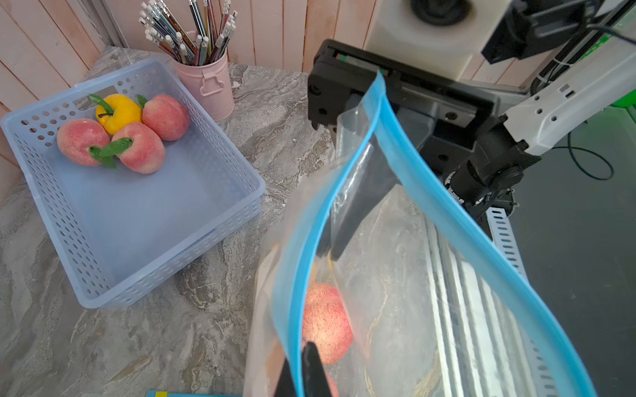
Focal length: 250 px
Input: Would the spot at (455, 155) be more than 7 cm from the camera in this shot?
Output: yes
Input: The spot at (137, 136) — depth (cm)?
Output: 38.2 cm
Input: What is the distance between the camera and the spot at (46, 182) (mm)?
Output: 346 mm
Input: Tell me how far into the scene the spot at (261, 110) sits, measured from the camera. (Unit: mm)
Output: 537 mm
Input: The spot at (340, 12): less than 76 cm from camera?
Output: yes
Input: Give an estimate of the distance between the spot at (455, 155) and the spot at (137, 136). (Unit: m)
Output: 0.430 m
